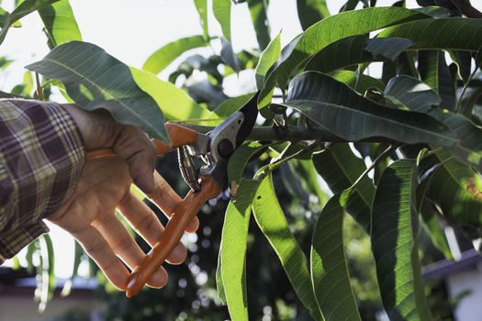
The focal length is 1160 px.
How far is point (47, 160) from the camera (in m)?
0.856
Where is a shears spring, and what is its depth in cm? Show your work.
Location: (188, 168)
Opposite edges: (181, 146), (196, 191)
Span in the image = √((196 − 181)² + (191 − 146)²) = 47 px
Real span ≈ 4.1 cm
Distance = focal length × real span ÷ span in the image = 1160 × 4.1 ÷ 47 = 101.2 cm
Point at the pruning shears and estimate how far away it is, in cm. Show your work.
Location: (193, 177)
Opposite edges: (127, 294), (255, 94)
Span in the image = √((255 − 127)² + (294 − 94)²) = 237 px
Real span ≈ 20.2 cm
Distance = focal length × real span ÷ span in the image = 1160 × 20.2 ÷ 237 = 98.9 cm
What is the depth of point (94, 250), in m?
0.992
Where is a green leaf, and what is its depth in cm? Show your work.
Location: (360, 114)
Opposite edges: (288, 90), (455, 141)
Span in the image = √((455 − 288)² + (141 − 90)²) = 175 px
Real span ≈ 13.1 cm
Distance = focal length × real span ÷ span in the image = 1160 × 13.1 ÷ 175 = 86.8 cm
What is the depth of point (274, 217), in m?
1.100
